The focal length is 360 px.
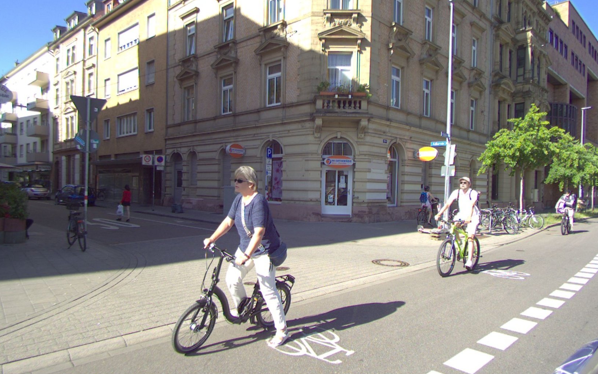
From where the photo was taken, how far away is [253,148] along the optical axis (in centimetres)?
1845

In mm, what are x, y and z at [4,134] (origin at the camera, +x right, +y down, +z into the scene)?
(-38014, -6555, 44555)

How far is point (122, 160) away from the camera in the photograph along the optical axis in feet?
82.2

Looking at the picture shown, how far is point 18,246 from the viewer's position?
8.23 m

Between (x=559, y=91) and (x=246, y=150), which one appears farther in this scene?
(x=559, y=91)

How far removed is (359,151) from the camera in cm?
1636

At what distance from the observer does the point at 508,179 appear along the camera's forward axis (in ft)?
89.9

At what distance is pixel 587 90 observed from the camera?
148 ft

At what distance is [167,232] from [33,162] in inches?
1313

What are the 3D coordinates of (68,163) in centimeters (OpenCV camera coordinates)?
(-2223, -218, 3373)

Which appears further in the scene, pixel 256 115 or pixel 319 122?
pixel 256 115

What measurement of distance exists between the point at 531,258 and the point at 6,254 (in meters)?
11.8

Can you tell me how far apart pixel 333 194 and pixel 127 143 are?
55.0 ft

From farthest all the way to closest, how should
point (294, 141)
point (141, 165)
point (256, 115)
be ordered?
point (141, 165), point (256, 115), point (294, 141)

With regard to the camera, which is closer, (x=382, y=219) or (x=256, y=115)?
(x=382, y=219)

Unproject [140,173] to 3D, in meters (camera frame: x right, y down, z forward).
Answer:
(-11.39, -0.93, 25.46)

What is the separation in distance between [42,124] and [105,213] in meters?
29.1

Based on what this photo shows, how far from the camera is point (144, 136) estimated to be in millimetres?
25277

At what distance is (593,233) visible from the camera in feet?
50.5

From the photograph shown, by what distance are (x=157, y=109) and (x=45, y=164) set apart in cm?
2207

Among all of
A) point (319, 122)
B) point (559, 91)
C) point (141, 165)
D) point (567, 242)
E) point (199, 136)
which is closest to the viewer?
point (567, 242)

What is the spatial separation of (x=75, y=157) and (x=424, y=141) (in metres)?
30.4

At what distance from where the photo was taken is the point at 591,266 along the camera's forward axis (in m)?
7.96
